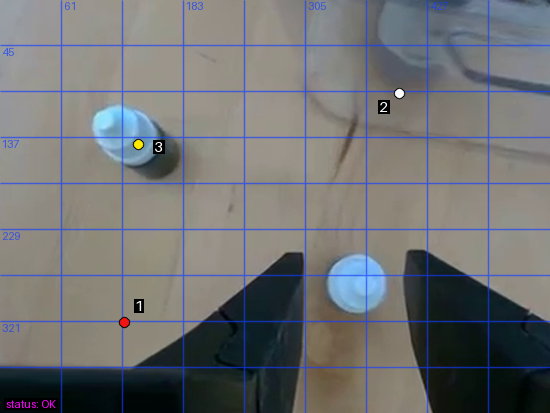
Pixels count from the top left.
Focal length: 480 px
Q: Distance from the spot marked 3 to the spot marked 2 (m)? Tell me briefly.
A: Roughly 0.103 m in a straight line.
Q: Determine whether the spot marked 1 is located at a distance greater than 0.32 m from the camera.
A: No.
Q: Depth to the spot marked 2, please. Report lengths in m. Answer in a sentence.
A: I'd say 0.187 m.
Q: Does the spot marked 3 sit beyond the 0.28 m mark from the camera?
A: No.
